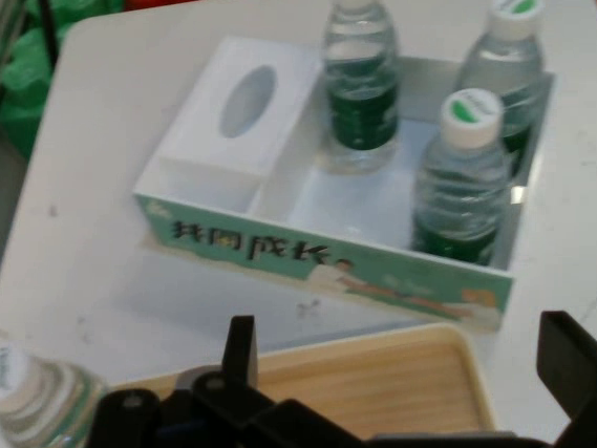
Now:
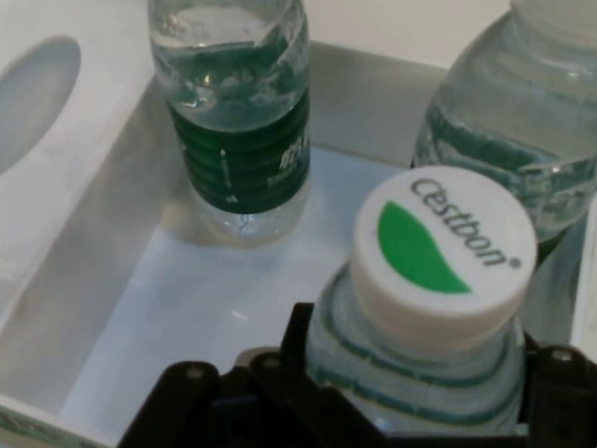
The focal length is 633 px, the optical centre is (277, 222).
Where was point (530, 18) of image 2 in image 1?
[491, 33]
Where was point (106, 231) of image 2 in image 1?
[294, 161]
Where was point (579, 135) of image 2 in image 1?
[518, 80]
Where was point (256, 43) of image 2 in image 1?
[374, 57]
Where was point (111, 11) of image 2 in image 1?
[286, 50]
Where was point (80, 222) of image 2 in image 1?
[286, 152]
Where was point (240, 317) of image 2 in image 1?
[363, 209]
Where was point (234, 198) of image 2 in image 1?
[359, 140]
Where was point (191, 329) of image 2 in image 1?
[337, 217]
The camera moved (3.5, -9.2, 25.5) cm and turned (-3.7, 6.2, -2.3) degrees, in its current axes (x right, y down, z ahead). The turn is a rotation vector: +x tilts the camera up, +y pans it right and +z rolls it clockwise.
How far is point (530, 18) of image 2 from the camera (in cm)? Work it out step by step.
Same point in image 1: (491, 33)
Lens distortion: small
Without the rotation = (491, 33) rotated by (3.7, -6.2, 2.3) degrees = (429, 2)
Parallax in x = 429 - 530 = -101 px
Pixels from centre = 429 - 277 = 152 px
Depth = (focal length * move right - pixels from centre * move ahead) / parallax = (633 * 3.5 - 152 * 25.5) / (-101) = (2215.5 - 3876) / (-101) = -1660.5 / (-101) = 16.4 cm
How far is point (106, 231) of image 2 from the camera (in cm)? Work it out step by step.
Same point in image 1: (294, 161)
Lens distortion: small
Without the rotation = (294, 161) rotated by (3.7, -6.2, 2.3) degrees = (229, 119)
Parallax in x = 229 - 106 = 123 px
Pixels from centre = 229 - 277 = -48 px
Depth = (focal length * move right - pixels from centre * move ahead) / parallax = (633 * 3.5 - (-48) * 25.5) / 123 = (2215.5 - (-1224)) / 123 = 3439.5 / 123 = 28.0 cm
